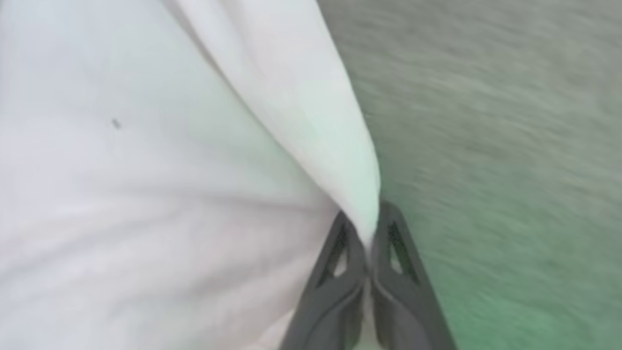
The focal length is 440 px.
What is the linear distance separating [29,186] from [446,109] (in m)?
0.096

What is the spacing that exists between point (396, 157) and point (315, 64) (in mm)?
29

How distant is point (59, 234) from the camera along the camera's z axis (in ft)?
0.333

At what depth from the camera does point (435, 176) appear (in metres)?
0.101

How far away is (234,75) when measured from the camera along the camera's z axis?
9.6 centimetres

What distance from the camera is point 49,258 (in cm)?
10.2

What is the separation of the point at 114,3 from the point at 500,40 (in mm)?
89

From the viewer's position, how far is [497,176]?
100mm

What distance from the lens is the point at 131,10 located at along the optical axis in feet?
0.320

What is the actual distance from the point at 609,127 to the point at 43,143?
0.428 feet

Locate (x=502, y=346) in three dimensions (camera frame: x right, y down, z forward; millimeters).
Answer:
(45, 41, 101)

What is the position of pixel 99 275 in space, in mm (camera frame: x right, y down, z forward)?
(-46, 22, 101)

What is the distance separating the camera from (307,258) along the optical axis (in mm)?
97

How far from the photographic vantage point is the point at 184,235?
0.098 metres

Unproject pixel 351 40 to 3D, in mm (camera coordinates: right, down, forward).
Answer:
(10, -32, 102)

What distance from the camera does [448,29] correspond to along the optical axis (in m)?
0.100

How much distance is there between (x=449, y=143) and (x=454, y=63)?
19 millimetres
